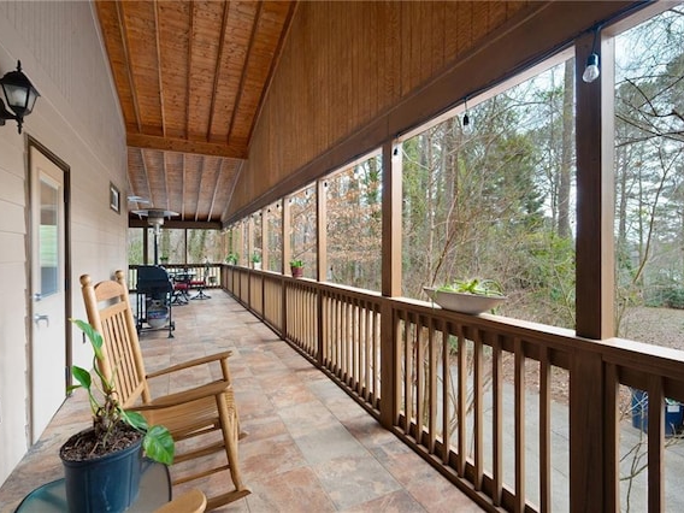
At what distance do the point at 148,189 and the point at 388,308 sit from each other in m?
10.5

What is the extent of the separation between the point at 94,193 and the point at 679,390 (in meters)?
5.69

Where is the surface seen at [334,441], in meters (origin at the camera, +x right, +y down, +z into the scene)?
(-0.05, 1.27, 2.45)

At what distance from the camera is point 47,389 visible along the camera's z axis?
2.81 meters

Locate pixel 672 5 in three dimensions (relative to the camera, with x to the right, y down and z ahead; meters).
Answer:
(1.13, -0.86, 1.19)

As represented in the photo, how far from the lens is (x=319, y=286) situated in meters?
4.01

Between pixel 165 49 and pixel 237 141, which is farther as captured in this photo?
pixel 237 141

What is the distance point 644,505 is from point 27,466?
3911 mm

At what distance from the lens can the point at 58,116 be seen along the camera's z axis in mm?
3116

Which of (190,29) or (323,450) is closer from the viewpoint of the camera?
(323,450)

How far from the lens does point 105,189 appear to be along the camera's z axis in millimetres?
5411

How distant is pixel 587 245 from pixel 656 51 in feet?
3.64

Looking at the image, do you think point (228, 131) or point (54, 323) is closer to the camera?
point (54, 323)

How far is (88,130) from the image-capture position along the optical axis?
14.0 feet

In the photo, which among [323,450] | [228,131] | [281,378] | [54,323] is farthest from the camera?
[228,131]

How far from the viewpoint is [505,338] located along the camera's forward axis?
177cm

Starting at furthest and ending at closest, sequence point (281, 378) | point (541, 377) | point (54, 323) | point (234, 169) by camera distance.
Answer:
point (234, 169), point (281, 378), point (54, 323), point (541, 377)

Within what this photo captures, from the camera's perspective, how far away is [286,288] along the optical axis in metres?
5.22

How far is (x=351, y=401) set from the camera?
123 inches

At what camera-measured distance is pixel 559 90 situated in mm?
2409

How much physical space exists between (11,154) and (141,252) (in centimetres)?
1243

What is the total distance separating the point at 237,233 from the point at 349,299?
8567 millimetres

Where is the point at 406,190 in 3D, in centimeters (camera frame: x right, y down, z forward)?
(74, -75, 405)
